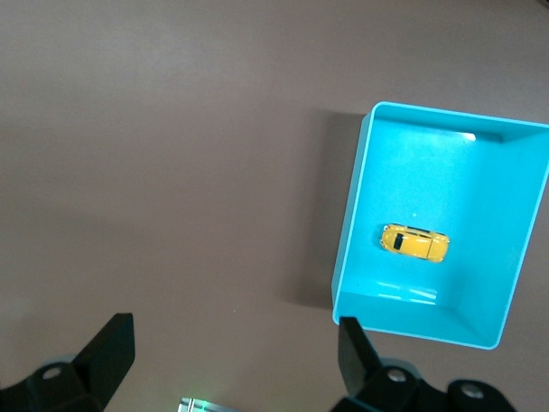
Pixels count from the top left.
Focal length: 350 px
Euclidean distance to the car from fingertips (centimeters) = 44.5
